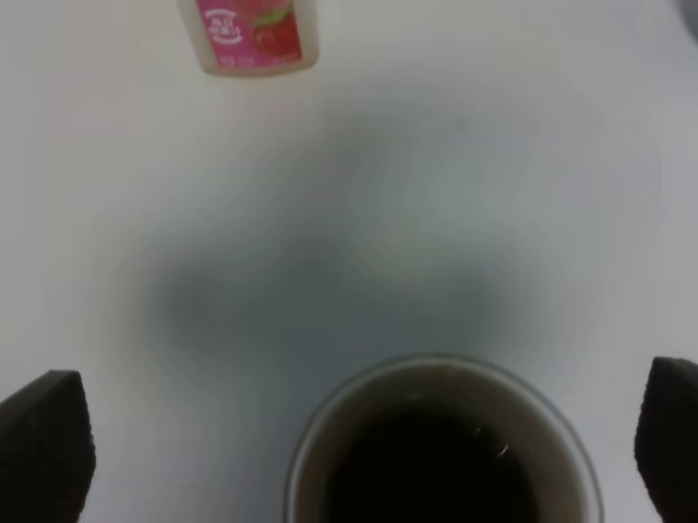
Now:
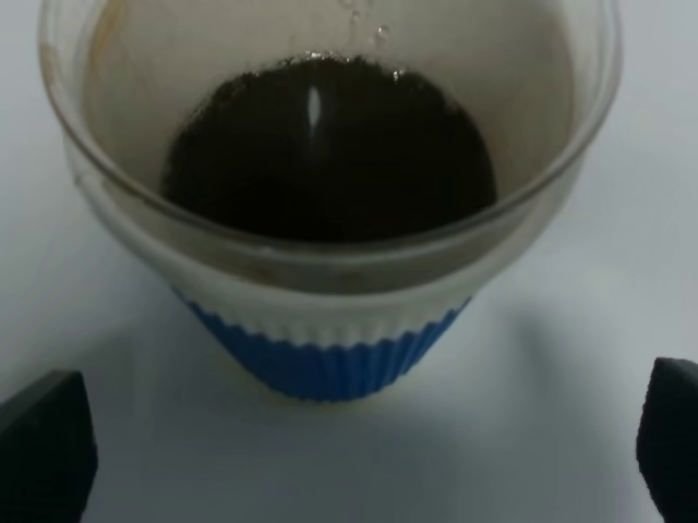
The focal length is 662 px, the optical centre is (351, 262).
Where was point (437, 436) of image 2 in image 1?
out of view
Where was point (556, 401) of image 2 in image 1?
out of view
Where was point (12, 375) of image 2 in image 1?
out of view
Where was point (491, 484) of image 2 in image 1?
out of view
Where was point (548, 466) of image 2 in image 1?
out of view
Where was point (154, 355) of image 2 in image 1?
out of view
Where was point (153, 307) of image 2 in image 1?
out of view
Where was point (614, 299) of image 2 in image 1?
out of view
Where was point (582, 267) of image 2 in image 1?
out of view
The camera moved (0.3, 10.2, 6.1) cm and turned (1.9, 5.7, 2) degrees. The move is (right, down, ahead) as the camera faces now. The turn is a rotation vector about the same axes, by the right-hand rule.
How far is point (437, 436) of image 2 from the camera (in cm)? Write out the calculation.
Same point in image 1: out of view, so can't triangulate
Depth by eye ≈ 16.0 cm
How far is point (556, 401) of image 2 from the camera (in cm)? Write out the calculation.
Same point in image 1: out of view, so can't triangulate
Depth by eye ≈ 16.7 cm
